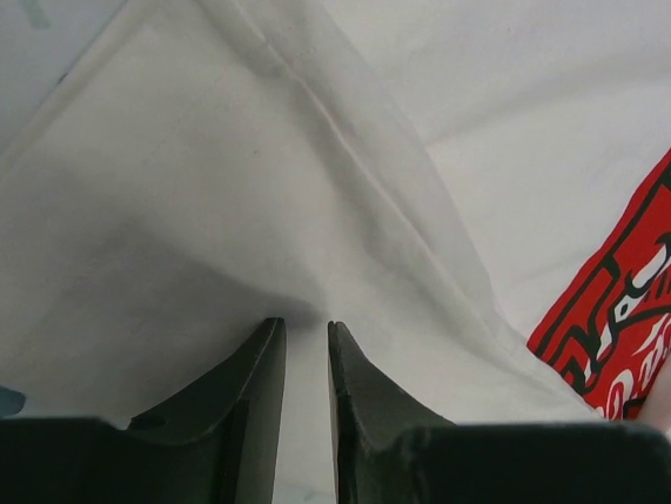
Is the surface at [529, 200] nearer to the point the photo was taken from than the surface at [81, 227]?
A: Yes B: No
B
How much distance separates the camera from the surface at [447, 269]?
A: 7 in B: 12 in C: 21 in
A
In this picture, how far from the camera is the surface at [661, 11]?
A: 8 in B: 13 in
A
Looking at this photo, what's the depth of the surface at [101, 284]?
A: 2 in B: 5 in C: 3 in D: 1 in
B
Given the surface at [556, 203] and the surface at [100, 66], return the one closer to the camera.
A: the surface at [556, 203] B: the surface at [100, 66]
B
Determine the distance from the surface at [447, 269] to the surface at [100, 66].
A: 8 in B: 3 in C: 5 in D: 2 in
C
The surface at [661, 11] and the surface at [529, 200]: distance?
A: 2 in B: 7 in C: 4 in
C
